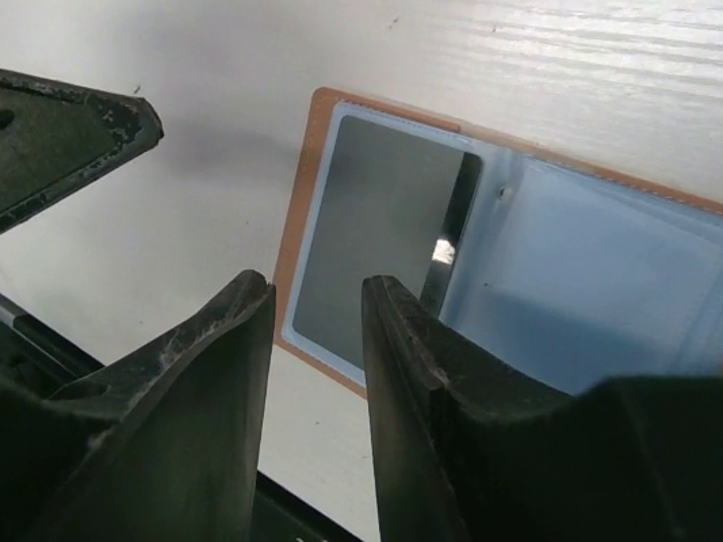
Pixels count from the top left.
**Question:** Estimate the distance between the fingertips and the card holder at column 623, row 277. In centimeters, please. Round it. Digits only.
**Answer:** 9

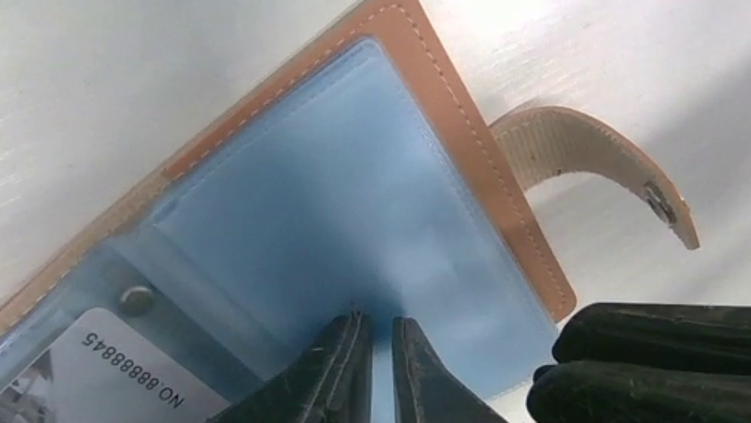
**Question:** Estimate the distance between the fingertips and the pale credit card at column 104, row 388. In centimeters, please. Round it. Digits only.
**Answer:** 6

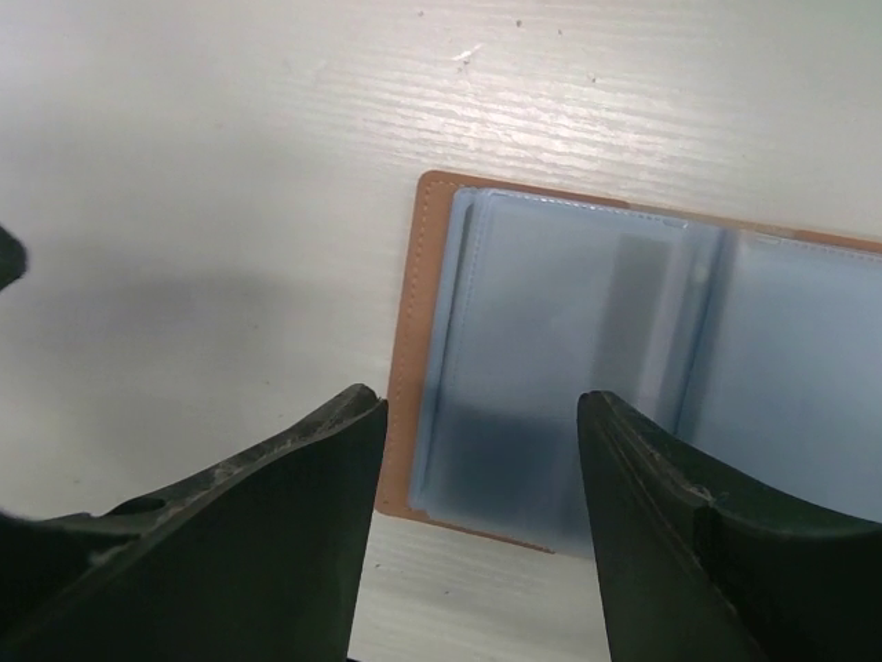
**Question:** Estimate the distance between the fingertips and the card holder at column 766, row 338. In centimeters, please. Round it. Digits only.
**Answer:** 8

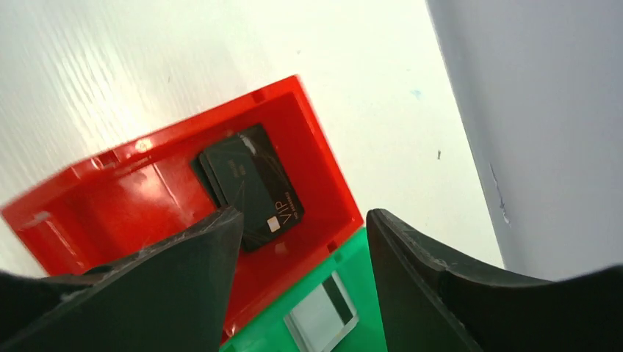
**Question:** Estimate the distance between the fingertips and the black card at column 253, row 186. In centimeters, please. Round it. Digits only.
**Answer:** 11

